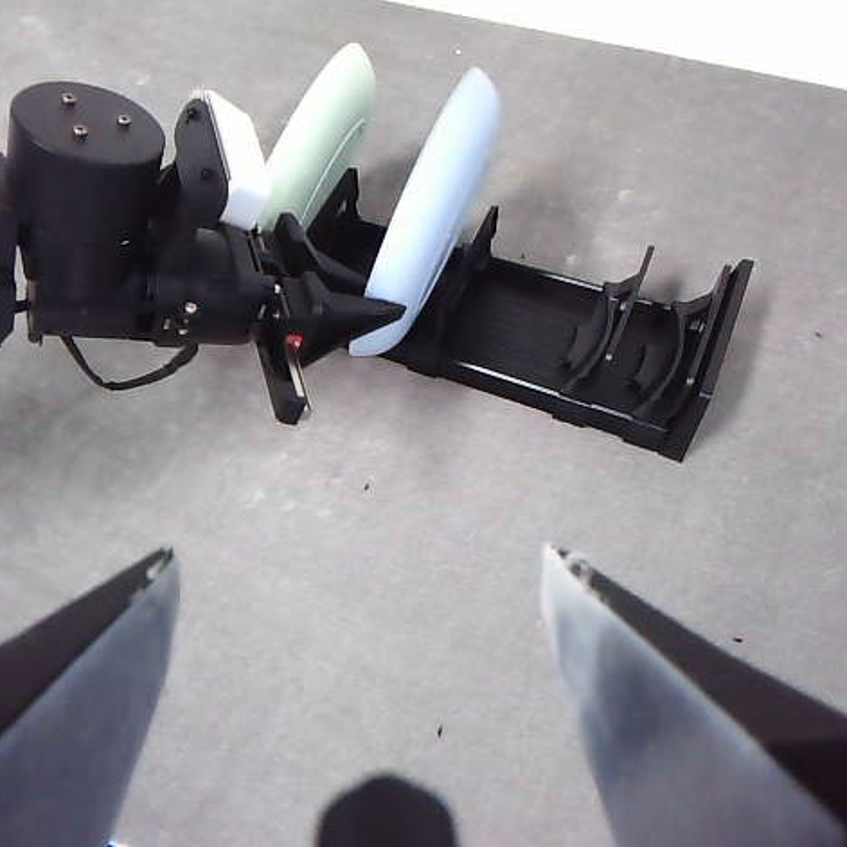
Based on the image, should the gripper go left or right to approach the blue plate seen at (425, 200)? Right
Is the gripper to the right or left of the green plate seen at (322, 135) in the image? Right
